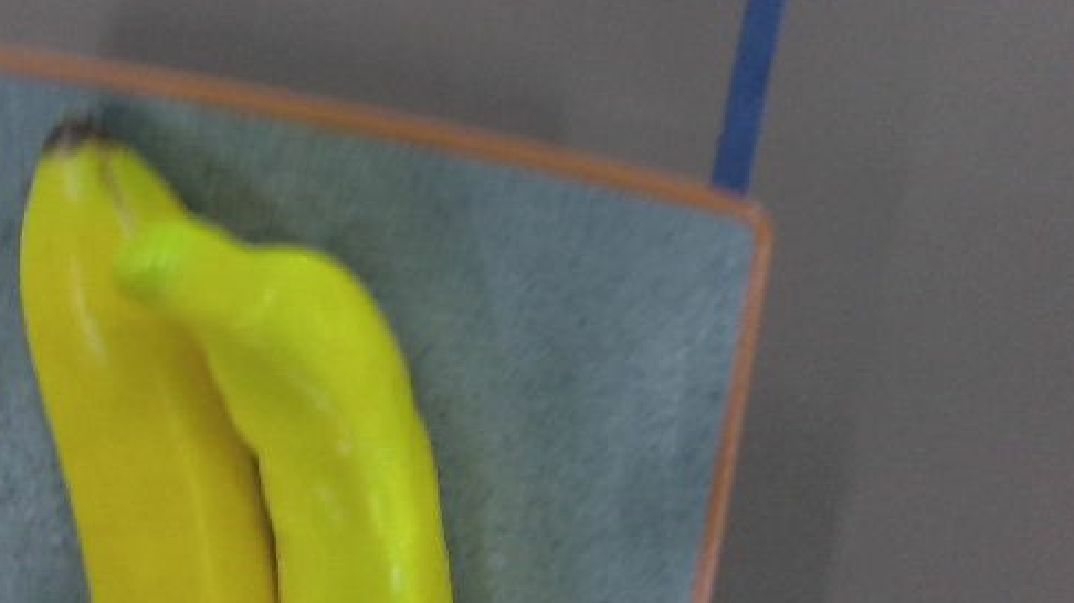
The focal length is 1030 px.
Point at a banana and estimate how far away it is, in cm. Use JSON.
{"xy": [158, 467], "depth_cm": 20.1}
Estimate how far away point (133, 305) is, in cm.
19.5
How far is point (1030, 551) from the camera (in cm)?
27.4
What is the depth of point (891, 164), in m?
0.269
